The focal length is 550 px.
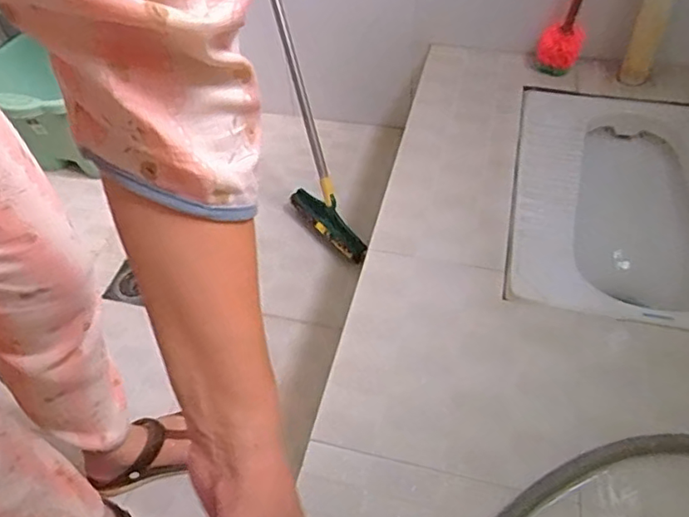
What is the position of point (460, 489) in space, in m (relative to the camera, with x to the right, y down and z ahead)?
(0.129, 0.255, 0.610)

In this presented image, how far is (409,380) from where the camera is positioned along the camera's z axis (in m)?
0.688

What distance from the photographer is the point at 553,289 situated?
78.8 centimetres

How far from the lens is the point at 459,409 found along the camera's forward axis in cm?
66.8

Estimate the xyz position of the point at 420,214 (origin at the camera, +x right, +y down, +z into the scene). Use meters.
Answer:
(0.122, -0.071, 0.891)

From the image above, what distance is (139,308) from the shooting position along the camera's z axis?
1.075m

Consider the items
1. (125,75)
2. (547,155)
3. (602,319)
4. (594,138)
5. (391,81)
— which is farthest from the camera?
(391,81)

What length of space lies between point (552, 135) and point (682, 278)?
13.53 inches

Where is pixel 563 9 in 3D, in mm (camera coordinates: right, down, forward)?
(434, -492, 1093)

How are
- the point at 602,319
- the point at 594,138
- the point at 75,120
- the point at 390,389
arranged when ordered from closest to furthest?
the point at 75,120 < the point at 390,389 < the point at 602,319 < the point at 594,138

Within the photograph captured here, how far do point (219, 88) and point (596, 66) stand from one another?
45.05 inches

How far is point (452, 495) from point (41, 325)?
46.8 cm

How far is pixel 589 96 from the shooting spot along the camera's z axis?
3.555 ft

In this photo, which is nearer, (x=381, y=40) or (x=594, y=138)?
(x=594, y=138)

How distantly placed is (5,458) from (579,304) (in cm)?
71.9

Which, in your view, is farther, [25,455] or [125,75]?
[25,455]

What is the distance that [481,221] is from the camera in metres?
0.880

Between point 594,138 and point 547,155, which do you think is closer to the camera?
point 547,155

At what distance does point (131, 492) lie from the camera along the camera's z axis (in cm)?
85.6

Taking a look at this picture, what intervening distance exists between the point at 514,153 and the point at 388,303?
422mm

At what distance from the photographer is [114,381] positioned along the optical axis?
2.545 ft

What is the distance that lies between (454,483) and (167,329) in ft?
1.412

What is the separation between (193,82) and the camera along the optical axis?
10.75 inches
